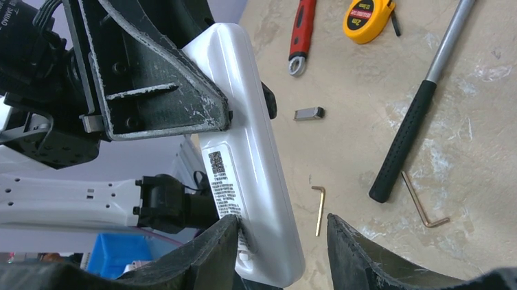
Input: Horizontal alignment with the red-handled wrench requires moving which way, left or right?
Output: Right.
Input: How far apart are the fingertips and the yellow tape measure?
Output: 30.7 cm.
